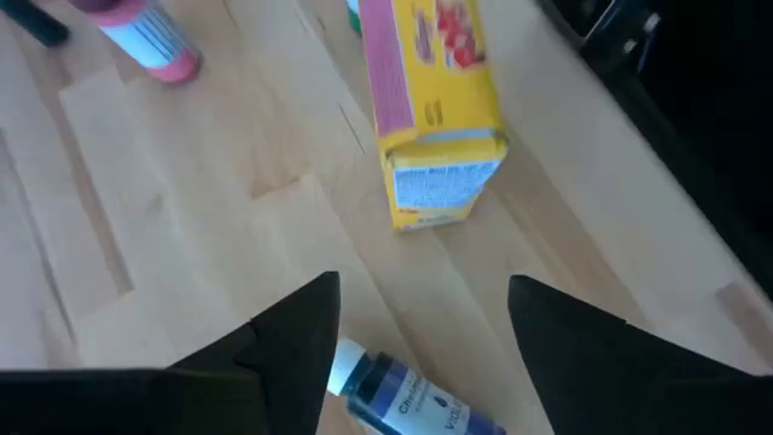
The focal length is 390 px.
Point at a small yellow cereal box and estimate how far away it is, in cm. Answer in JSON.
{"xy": [436, 106], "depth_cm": 11.6}
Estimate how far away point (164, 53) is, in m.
0.24
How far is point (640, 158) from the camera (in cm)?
23.6
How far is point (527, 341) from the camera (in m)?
0.10
